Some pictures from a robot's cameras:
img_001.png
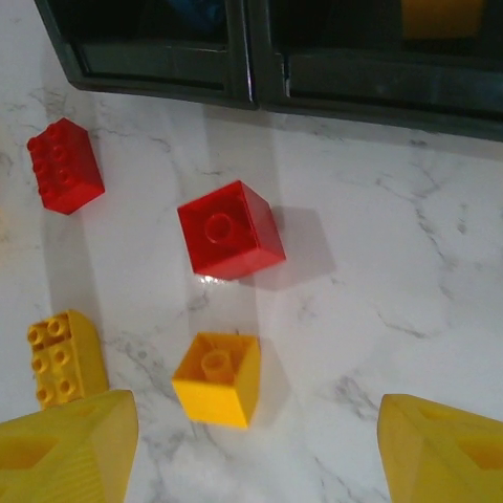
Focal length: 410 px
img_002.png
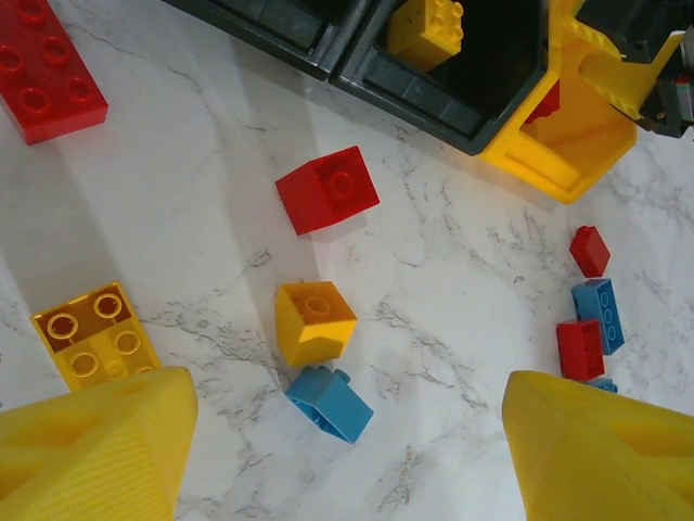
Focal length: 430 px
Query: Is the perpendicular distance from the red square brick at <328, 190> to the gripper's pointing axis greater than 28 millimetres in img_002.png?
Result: no
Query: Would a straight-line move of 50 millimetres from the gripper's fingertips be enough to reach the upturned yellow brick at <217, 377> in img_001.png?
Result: no
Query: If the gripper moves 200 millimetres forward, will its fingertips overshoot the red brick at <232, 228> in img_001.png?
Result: yes
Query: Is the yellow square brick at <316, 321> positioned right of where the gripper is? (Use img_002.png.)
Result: no
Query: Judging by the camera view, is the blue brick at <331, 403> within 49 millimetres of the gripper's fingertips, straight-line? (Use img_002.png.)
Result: no
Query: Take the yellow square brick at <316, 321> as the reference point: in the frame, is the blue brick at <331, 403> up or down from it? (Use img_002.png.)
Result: down
